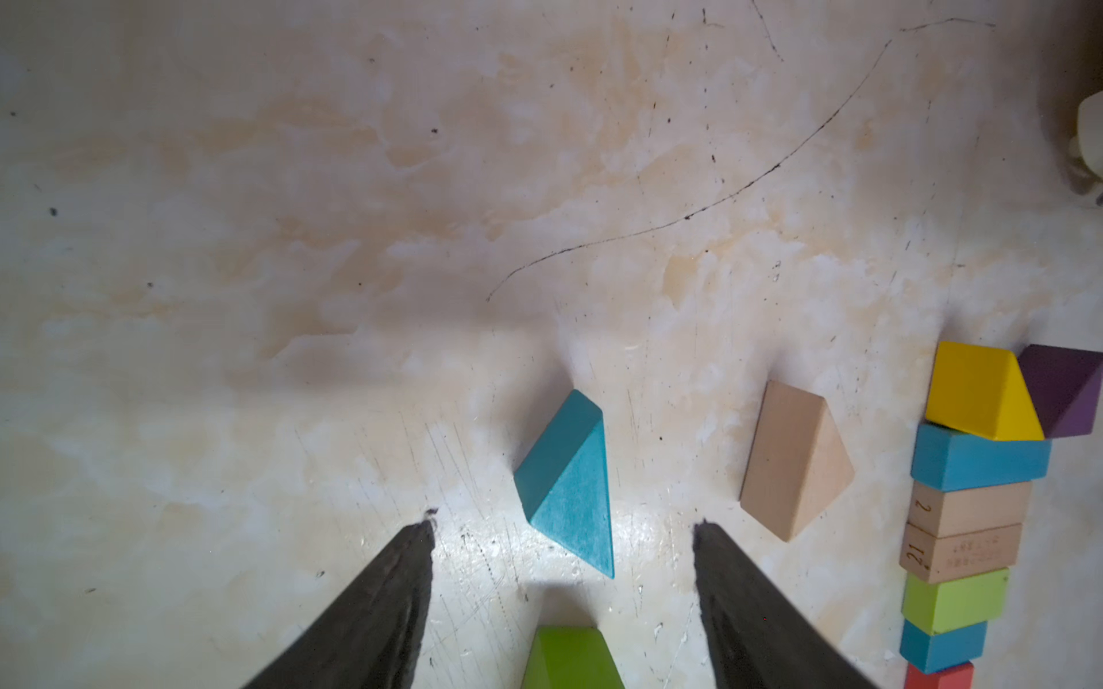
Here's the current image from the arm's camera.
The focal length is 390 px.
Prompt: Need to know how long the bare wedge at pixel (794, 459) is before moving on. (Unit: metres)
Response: 0.06 metres.

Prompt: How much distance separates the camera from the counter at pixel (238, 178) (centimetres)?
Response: 11 centimetres.

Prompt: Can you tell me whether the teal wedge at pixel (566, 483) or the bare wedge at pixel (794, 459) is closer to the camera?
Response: The teal wedge.

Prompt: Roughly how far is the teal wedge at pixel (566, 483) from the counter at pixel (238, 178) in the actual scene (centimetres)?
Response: 13 centimetres.

